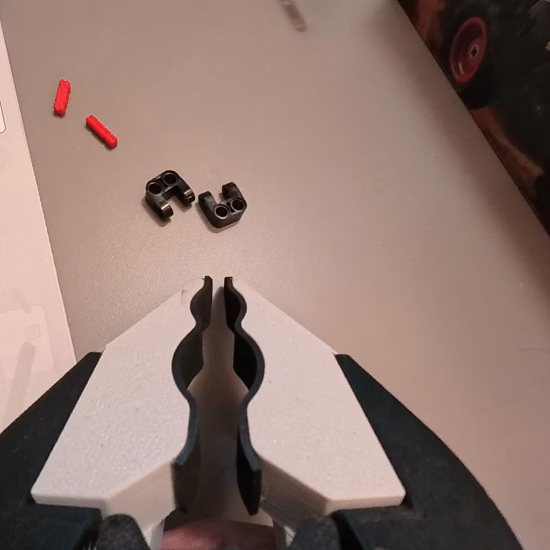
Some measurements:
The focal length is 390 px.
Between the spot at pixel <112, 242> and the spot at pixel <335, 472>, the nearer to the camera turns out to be the spot at pixel <335, 472>.
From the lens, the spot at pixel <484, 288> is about 20.3 cm away.
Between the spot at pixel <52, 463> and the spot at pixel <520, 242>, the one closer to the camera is the spot at pixel <52, 463>.
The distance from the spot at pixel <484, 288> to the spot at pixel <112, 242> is 17.3 cm.
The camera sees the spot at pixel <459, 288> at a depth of 19.8 cm.
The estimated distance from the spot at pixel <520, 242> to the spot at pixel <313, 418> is 19.1 cm.
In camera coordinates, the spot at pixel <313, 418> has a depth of 7.7 cm.
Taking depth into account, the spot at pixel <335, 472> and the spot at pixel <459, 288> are 15.3 cm apart.
